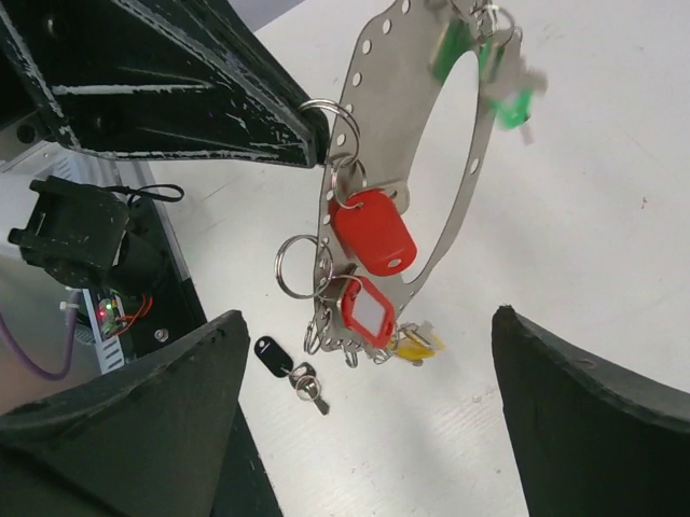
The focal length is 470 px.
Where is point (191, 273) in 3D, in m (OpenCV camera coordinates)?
(-0.164, 0.016, 0.512)

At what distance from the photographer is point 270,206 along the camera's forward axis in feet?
1.685

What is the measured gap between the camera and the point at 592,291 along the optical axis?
0.378m

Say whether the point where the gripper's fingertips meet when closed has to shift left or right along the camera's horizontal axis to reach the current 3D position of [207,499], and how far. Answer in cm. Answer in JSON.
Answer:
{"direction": "left", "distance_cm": 4.1}

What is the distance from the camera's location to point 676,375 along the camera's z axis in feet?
1.102

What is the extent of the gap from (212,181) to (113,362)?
224 mm

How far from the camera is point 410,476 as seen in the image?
36.7 cm

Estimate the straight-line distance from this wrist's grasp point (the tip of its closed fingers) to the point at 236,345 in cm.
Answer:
4.1

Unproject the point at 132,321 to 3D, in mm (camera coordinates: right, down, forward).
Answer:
(-223, 67, 501)

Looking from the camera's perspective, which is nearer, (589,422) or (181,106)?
(589,422)

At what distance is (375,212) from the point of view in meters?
0.153

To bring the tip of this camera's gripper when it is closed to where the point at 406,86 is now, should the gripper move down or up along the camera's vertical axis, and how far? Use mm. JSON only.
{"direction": "up", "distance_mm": 74}

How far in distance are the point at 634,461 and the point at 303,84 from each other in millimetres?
567

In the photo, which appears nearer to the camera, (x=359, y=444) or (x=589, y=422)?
(x=589, y=422)

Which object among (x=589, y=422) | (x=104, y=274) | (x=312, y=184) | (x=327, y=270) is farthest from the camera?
(x=312, y=184)

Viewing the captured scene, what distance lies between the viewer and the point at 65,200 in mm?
411

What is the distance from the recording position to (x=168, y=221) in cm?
55.2

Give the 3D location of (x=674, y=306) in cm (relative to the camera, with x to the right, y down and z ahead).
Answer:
(26.4, 3.9, 35.4)

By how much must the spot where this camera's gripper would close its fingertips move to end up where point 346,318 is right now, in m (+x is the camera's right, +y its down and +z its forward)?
(-0.007, 0.004, 0.030)

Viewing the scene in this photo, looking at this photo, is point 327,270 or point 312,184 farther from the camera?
point 312,184

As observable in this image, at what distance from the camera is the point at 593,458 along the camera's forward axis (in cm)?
7.7

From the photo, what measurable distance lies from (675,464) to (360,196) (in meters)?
0.112

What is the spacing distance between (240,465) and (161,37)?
1.250 ft

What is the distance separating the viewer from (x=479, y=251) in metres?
0.421

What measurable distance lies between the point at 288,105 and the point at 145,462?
9.7cm

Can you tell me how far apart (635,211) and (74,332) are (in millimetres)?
585

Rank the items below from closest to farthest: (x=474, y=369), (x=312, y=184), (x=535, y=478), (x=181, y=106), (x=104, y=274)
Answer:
(x=535, y=478)
(x=181, y=106)
(x=474, y=369)
(x=104, y=274)
(x=312, y=184)
